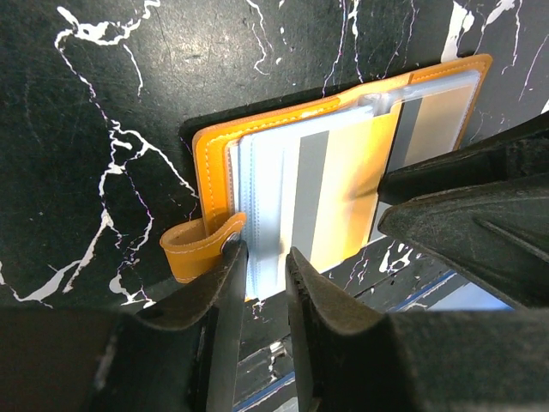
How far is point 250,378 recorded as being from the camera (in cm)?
25.1

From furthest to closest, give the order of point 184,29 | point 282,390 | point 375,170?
point 282,390, point 375,170, point 184,29

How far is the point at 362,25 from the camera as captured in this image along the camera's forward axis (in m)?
0.121

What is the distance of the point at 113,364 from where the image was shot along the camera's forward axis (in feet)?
0.113

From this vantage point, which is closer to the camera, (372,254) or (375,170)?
(375,170)

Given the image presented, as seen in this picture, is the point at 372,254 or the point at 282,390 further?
the point at 282,390

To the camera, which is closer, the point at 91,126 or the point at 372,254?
the point at 91,126

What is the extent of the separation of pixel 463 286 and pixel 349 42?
16.10 inches

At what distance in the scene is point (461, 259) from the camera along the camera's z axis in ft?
0.457

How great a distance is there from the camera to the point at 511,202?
120mm

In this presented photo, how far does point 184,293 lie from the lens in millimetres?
90

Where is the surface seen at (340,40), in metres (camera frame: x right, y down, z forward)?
(0.026, -0.060, 0.120)

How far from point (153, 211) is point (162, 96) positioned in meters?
0.041

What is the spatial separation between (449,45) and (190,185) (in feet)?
0.436

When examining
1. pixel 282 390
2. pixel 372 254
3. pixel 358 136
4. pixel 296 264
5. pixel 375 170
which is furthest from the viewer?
pixel 282 390

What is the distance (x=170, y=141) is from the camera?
108 mm

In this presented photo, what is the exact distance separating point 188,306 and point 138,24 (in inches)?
2.83

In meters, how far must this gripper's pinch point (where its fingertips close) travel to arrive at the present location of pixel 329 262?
0.048

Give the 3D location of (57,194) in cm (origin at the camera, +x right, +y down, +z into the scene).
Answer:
(-6.2, -0.4, 9.9)

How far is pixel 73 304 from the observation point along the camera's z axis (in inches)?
4.89

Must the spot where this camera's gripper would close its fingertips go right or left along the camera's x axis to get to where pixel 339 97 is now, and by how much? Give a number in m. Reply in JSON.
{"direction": "right", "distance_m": 0.029}

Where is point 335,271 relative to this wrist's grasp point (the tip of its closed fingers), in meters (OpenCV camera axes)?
(0.046, 0.022, 0.070)

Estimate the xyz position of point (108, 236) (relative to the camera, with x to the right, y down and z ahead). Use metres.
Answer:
(-0.055, 0.010, 0.116)

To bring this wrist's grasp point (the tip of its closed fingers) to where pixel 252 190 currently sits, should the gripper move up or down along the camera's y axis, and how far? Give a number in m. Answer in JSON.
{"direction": "up", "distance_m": 0.026}

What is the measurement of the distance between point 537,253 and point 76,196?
0.521ft

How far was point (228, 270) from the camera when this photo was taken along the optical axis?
0.108 meters

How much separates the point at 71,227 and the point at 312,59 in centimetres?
9.9
